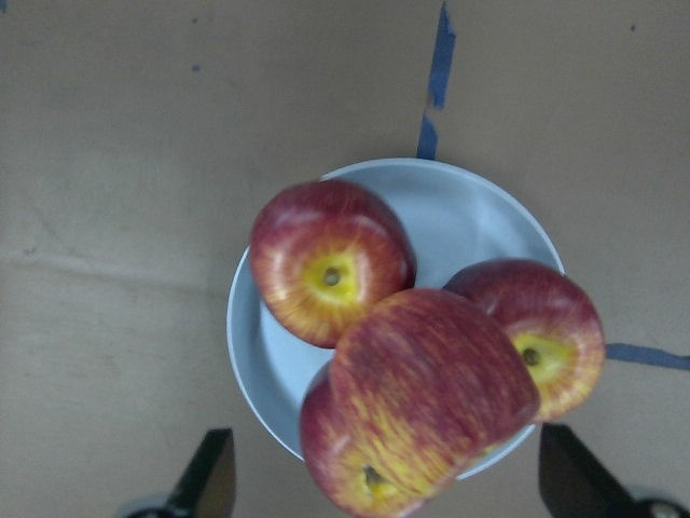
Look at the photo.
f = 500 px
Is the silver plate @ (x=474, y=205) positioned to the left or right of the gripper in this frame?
right
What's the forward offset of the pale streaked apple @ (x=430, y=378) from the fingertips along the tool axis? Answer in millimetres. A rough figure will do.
6
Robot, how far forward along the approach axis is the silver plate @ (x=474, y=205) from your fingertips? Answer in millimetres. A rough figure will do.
110
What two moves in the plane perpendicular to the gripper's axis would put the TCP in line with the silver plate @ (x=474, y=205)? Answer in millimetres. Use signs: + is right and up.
54, 76
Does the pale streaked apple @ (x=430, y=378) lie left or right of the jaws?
right
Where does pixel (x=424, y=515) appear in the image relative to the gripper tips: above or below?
below
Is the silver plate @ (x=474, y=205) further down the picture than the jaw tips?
no
